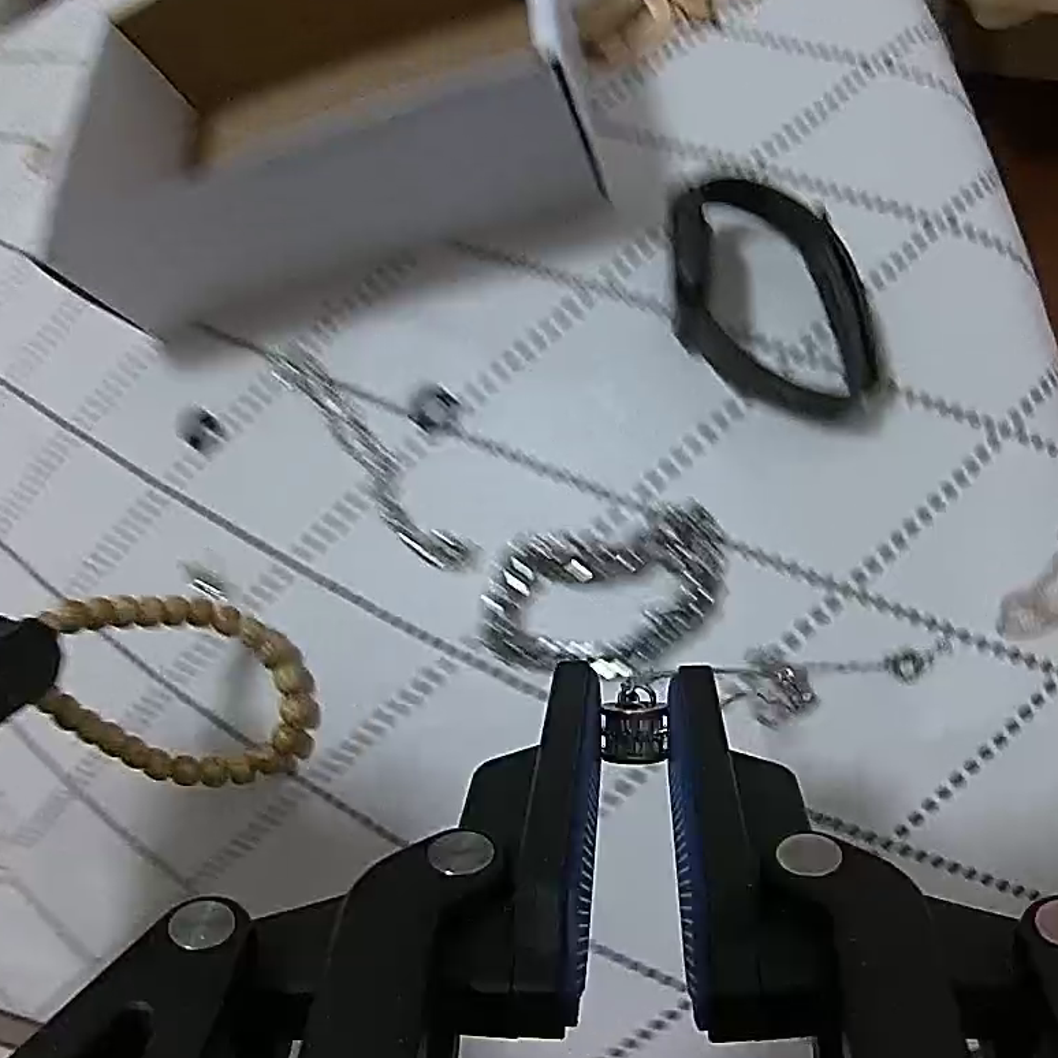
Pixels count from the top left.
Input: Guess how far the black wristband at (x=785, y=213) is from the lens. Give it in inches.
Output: 9.1 in
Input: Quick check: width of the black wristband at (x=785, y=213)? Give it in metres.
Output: 0.052 m
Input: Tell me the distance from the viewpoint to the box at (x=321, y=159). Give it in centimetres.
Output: 21.4 cm
